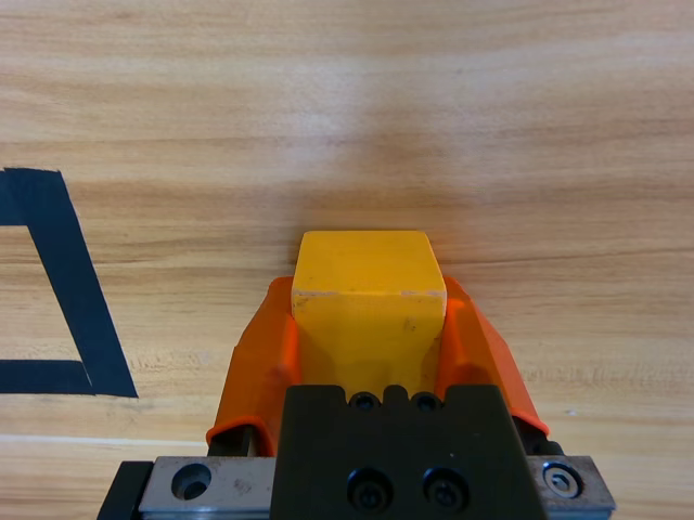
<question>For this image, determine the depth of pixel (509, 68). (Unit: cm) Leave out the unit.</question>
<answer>11.7</answer>
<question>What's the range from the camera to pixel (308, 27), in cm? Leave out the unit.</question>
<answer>11.6</answer>
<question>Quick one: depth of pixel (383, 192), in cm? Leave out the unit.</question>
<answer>13.6</answer>
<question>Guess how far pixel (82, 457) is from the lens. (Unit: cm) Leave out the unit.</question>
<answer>21.2</answer>
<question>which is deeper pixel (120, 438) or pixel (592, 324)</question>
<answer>pixel (120, 438)</answer>
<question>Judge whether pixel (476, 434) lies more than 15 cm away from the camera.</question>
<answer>No.</answer>
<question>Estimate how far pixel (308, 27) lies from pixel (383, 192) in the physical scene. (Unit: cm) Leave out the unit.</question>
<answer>5.1</answer>
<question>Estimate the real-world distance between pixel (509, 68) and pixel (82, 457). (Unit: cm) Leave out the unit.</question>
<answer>25.2</answer>
